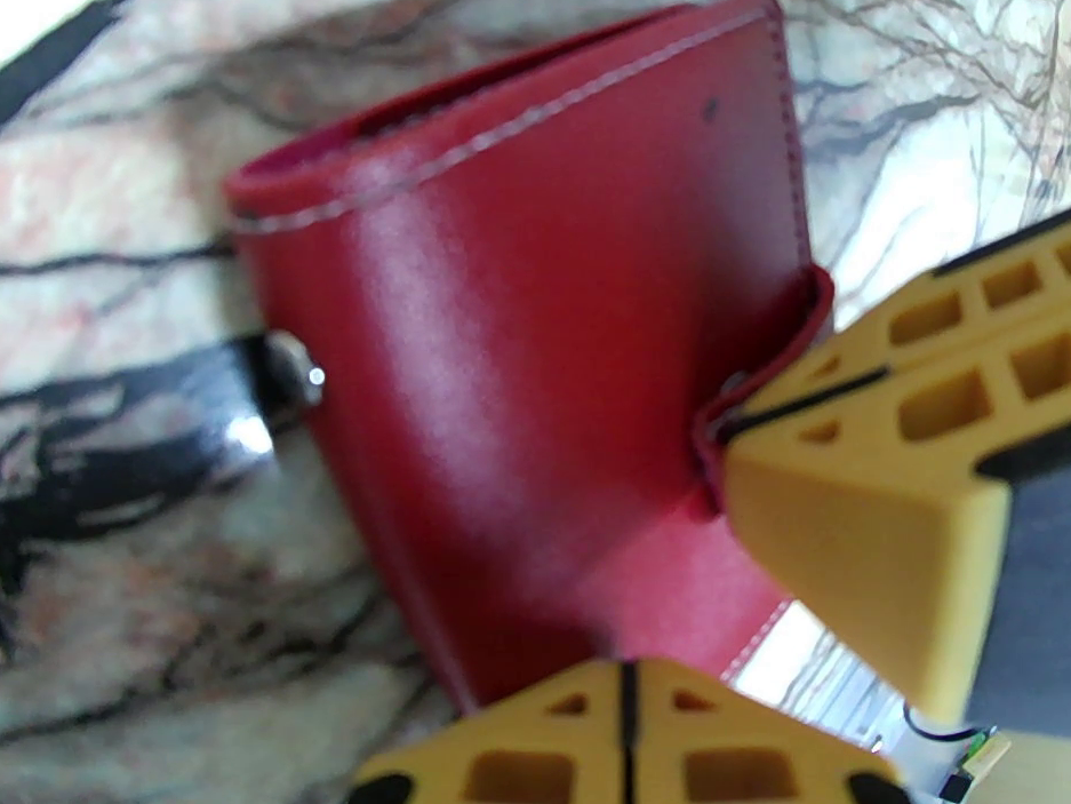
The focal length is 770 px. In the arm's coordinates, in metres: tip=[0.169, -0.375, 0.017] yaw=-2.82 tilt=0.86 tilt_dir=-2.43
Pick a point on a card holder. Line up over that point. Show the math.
Card holder: at (532, 265)
Where the gripper would land: (526, 627)
Offset right in the image ≈ -0.013 m
Offset up in the image ≈ 0.053 m
Image right, in the arm's axes = (cos(yaw), sin(yaw)) = (cos(-2.82), sin(-2.82)) = (-0.949, -0.316)
Image up, in the arm's axes = (-sin(yaw), cos(yaw)) = (0.316, -0.949)
Move = offset right * image right + offset up * image up = -0.013 * (-0.949, -0.316) + 0.053 * (0.316, -0.949) = (0.029, -0.046) m
New position = tip + move = (0.169, -0.375) + (0.029, -0.046) = (0.198, -0.421) m
Distance to move = sqrt(0.029^2 + (-0.046)^2) = 0.054 m
Already lined up (within 0.02 m)? 0.054 >= 0.02, so no
